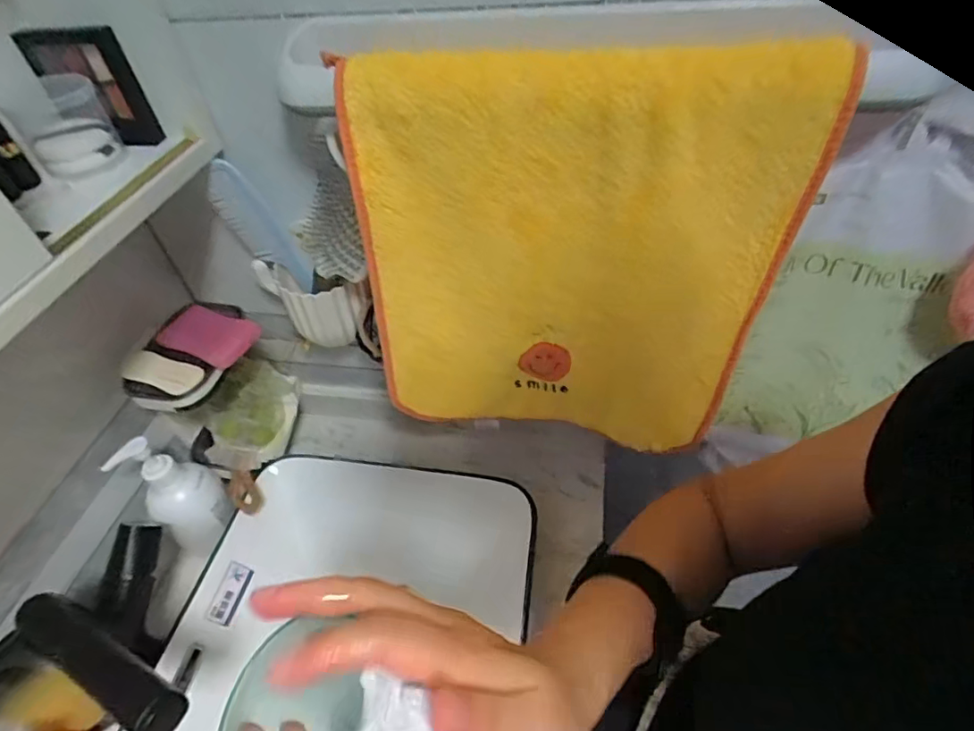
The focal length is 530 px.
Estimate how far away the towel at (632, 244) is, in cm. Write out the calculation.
Edges: (335, 110), (856, 110)
True span ≈ 42.7 cm
Span in the image = 856 - 335 = 521 px
Depth = focal length * true span / span in the image = 530 * 42.7 / 521 = 43.4 cm
